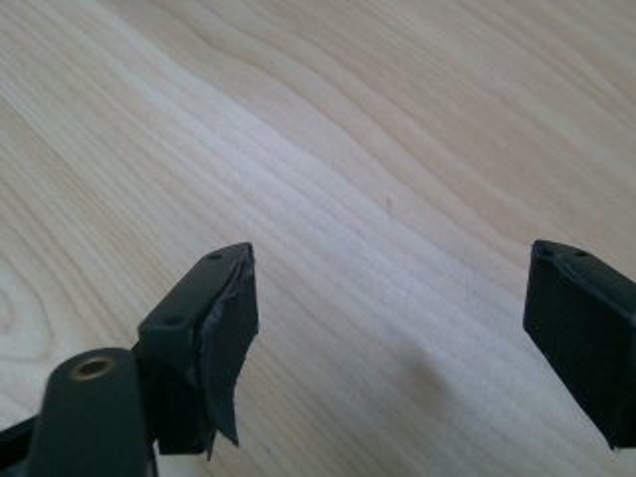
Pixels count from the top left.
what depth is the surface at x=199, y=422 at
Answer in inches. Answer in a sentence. Looking through the camera, the surface at x=199, y=422 is about 2.7 inches away.
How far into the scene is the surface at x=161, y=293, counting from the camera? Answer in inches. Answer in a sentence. In this image, the depth of the surface at x=161, y=293 is roughly 5.2 inches.
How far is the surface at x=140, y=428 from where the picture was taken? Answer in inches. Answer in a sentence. Measured from the camera, the surface at x=140, y=428 is 2.1 inches away.
